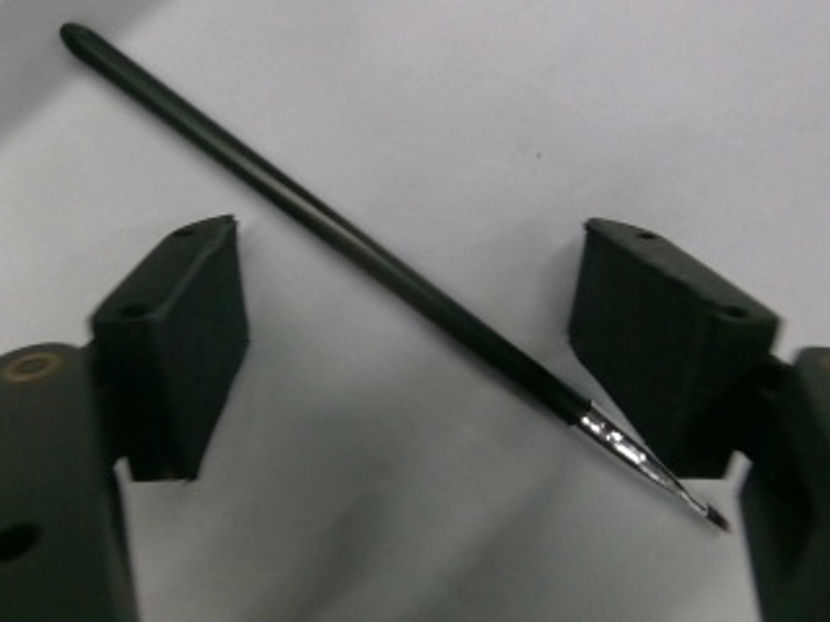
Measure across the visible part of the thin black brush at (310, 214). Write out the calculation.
Actual span ≈ 15.4 cm
Endpoints: (61, 28), (722, 521)
Apparent span = sqrt((722 - 61)^2 + (521 - 28)^2) = 825 px
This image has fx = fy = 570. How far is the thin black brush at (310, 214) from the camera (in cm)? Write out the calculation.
Distance = focal length * actual span / apparent span = 570 * 15.4 / 825 = 10.6 cm
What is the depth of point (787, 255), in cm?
10.7
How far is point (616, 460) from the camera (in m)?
0.107
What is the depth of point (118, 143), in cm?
10.2
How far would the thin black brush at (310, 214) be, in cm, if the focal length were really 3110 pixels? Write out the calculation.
Distance = focal length * actual span / apparent span = 3110 * 15.4 / 825 = 58.1 cm
